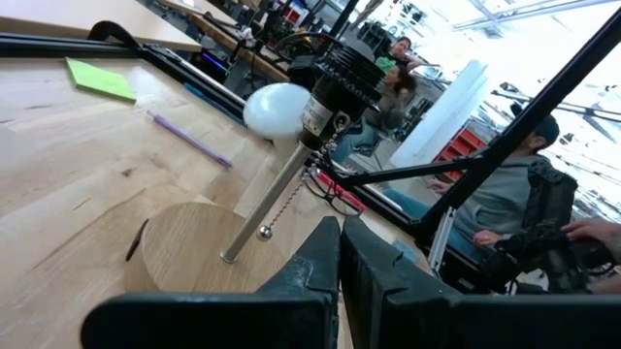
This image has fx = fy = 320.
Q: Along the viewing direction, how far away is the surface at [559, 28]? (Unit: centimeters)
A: 378.2 cm.
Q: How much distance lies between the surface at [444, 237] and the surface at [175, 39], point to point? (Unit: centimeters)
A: I'd say 99.8 cm.
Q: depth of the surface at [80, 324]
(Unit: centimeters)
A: I'd estimate 18.9 cm.
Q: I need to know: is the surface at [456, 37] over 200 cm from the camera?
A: yes
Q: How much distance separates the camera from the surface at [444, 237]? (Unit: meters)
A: About 0.687 m from the camera.
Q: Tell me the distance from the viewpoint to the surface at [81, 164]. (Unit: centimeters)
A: Maybe 29.7 cm.
